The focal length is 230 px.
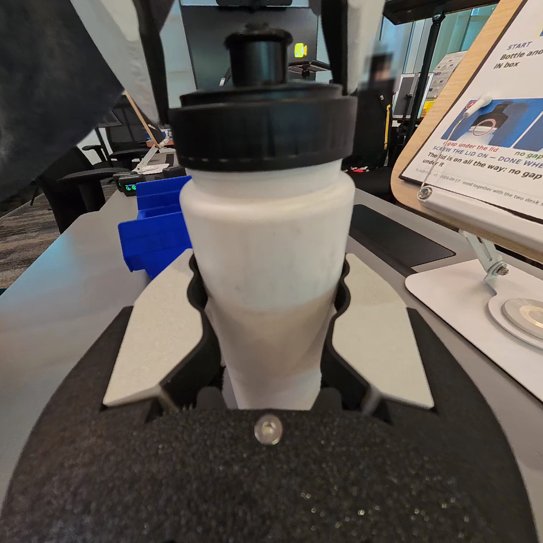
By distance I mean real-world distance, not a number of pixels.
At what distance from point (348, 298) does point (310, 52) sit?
426.8cm

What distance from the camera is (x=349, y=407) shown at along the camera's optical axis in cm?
7.0

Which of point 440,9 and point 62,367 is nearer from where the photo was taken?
point 62,367

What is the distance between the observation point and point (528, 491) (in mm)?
146

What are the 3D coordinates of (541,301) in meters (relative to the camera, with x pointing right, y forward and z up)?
(0.310, 0.262, -0.034)

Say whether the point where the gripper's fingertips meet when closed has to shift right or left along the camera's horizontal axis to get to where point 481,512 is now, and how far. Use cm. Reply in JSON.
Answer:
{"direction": "right", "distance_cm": 3.9}

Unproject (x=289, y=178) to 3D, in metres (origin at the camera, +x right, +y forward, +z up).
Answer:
(0.005, 0.067, 0.027)

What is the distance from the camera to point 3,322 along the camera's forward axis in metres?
0.298

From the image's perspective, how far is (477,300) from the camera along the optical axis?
0.275 m

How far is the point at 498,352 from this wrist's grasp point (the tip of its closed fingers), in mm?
248

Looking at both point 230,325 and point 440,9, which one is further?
point 440,9

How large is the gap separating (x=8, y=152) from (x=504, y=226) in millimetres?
337

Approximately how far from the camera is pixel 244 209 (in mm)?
70

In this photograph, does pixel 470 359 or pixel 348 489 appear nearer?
pixel 348 489

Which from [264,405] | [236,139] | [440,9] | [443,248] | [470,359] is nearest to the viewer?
[236,139]

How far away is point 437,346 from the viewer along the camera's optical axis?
0.238 ft

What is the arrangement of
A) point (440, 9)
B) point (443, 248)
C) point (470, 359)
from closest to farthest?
point (470, 359) < point (443, 248) < point (440, 9)

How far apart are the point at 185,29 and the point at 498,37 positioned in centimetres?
383.9

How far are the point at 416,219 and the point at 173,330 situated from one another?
532 millimetres

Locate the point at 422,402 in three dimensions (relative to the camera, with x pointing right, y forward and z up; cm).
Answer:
(3.9, 5.8, -3.3)

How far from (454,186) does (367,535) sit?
25.5cm

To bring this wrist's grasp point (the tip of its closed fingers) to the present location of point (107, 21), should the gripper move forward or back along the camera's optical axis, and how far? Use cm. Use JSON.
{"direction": "back", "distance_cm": 8.3}

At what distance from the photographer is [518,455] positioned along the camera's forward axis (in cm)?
16.0

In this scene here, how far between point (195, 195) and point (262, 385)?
0.331ft

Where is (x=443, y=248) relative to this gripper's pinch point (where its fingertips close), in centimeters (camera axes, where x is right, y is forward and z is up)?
(28.7, 23.7, 2.9)

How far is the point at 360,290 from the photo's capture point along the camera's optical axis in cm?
9.6

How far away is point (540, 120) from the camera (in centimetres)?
17.0
